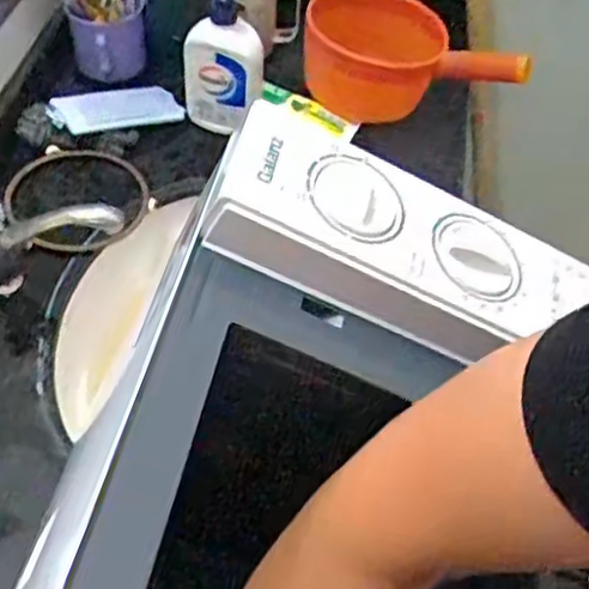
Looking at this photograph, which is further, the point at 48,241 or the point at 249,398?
the point at 48,241

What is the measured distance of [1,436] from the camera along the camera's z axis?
715 mm

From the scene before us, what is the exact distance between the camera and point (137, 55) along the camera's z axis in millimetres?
921

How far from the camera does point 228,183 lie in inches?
14.76

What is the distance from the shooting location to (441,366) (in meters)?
0.428

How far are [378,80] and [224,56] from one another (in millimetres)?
192

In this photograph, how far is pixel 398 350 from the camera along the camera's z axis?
0.424 metres

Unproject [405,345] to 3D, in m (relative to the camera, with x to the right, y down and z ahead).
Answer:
(0.059, 0.027, 0.422)

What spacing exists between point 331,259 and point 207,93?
565mm

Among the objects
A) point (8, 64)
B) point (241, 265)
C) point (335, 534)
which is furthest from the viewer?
point (8, 64)

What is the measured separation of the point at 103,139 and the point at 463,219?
581 mm

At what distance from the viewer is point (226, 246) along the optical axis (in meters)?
0.393

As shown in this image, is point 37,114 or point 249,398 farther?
point 37,114

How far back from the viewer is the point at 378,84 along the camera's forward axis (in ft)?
3.098

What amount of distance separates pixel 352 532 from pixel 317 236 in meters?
0.140

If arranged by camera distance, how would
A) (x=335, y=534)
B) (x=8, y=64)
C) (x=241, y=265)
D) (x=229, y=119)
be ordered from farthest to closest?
(x=8, y=64) → (x=229, y=119) → (x=241, y=265) → (x=335, y=534)

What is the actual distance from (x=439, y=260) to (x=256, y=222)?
10.0 centimetres

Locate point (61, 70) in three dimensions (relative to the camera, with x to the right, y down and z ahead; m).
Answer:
(-0.289, -0.279, 0.985)

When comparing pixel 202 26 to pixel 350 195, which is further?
pixel 202 26

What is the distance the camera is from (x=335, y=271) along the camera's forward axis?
39.5 centimetres

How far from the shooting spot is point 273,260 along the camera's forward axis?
0.395 meters

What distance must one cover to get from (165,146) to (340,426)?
598 mm

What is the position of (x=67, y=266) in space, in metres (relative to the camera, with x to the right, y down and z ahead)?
(-0.234, -0.029, 0.819)
